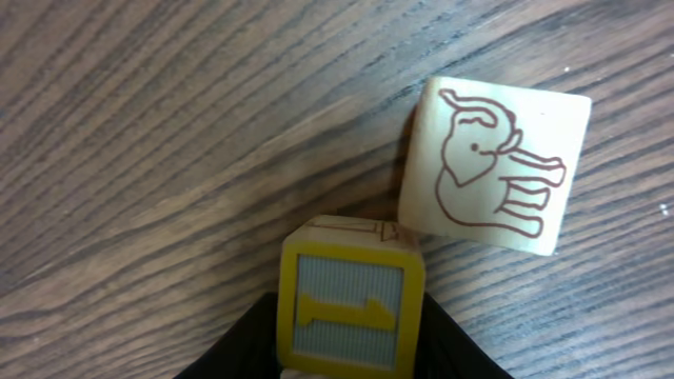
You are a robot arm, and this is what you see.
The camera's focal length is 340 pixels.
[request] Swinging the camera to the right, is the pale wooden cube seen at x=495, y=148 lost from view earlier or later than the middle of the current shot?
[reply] later
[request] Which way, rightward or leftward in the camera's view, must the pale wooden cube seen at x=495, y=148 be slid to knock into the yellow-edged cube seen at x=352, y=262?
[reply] leftward
